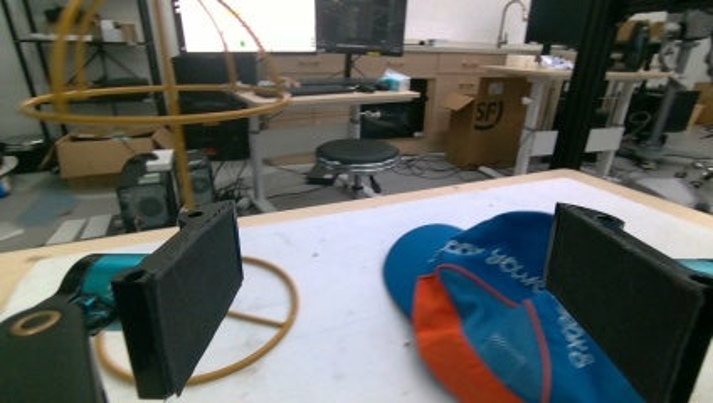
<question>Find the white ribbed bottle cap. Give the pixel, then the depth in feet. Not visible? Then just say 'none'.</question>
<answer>none</answer>
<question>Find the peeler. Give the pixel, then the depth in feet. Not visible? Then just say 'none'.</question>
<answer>none</answer>
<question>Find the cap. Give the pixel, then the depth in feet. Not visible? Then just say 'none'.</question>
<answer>505,309, 0.8 ft</answer>
